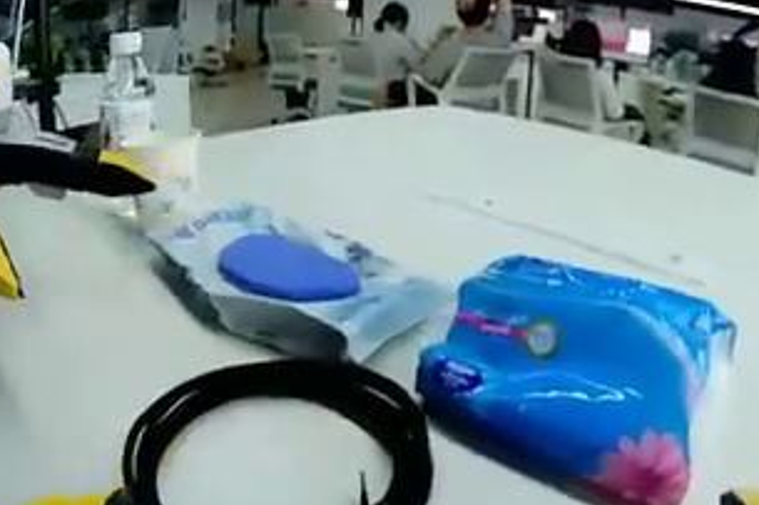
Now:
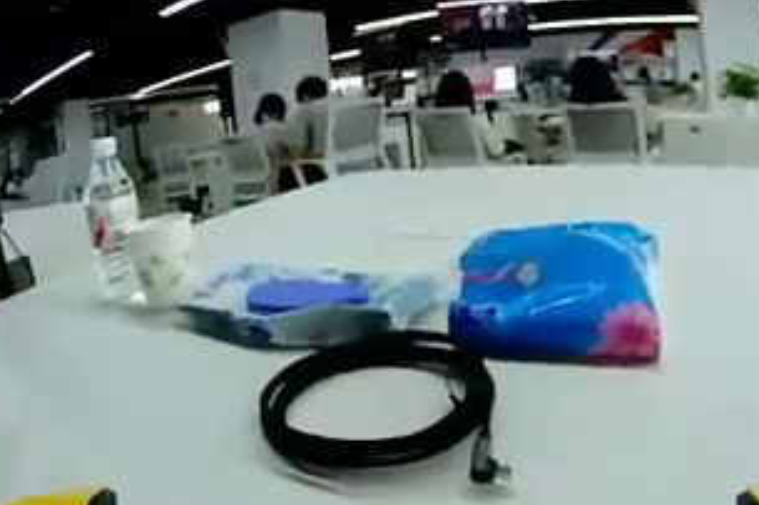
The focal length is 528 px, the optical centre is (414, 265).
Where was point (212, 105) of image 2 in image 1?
[342, 3]
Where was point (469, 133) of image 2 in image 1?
[589, 87]
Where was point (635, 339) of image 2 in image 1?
[648, 488]
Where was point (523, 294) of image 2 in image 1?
[524, 367]
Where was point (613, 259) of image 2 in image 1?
[658, 359]
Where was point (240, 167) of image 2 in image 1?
[351, 70]
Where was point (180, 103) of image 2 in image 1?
out of view
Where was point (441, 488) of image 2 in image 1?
out of view
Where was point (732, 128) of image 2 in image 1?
out of view
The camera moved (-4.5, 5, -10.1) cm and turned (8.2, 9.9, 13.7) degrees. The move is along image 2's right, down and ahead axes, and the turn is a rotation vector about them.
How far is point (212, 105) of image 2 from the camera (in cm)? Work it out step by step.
Match in image 1: (342, 3)
Lens distortion: too large to triangulate
Estimated depth ~ 514.0 cm
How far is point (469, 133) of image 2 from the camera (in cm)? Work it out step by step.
Match in image 1: (589, 87)
Lens distortion: too large to triangulate
Estimated depth ~ 289.9 cm
